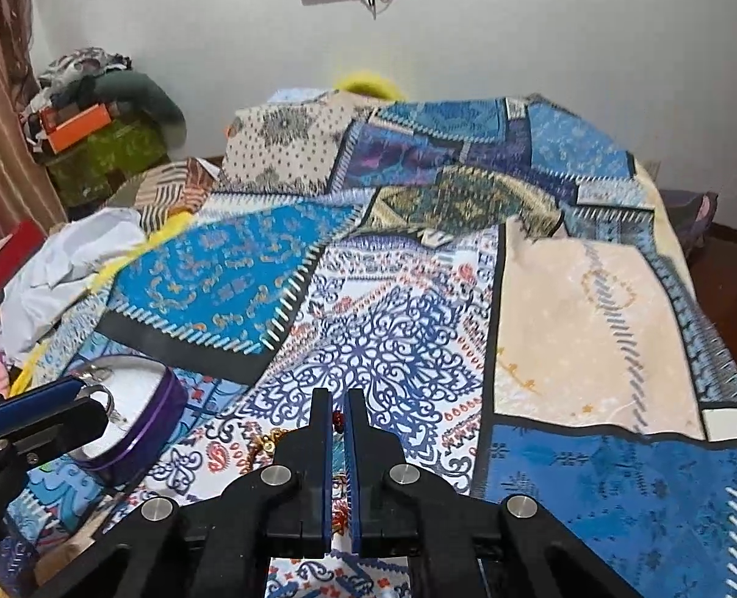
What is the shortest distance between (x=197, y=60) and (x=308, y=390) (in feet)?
5.48

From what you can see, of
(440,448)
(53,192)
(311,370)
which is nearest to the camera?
(440,448)

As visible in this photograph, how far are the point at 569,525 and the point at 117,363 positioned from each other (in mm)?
315

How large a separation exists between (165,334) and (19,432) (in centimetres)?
22.0

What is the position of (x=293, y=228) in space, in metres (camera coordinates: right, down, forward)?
(-0.085, -0.080, 0.419)

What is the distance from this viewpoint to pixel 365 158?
612 mm

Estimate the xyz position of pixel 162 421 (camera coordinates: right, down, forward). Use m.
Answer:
(-0.137, 0.083, 0.217)

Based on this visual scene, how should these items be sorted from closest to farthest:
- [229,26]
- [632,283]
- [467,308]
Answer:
[467,308] < [632,283] < [229,26]

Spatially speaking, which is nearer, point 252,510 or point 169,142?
point 252,510

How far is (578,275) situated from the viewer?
0.942ft

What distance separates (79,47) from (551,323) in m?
2.28

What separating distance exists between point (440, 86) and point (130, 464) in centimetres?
145.7

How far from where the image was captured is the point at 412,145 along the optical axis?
2.022ft

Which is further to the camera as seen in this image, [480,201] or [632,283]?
[480,201]

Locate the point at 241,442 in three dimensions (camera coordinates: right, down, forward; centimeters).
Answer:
(-6.6, 7.6, 18.2)

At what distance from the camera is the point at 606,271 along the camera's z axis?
0.956ft

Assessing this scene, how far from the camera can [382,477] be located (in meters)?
0.08

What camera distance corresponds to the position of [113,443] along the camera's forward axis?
184 millimetres

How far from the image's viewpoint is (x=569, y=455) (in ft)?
0.52

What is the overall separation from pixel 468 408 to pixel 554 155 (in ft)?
1.83

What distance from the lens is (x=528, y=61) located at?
109.0cm

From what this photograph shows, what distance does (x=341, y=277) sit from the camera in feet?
1.06
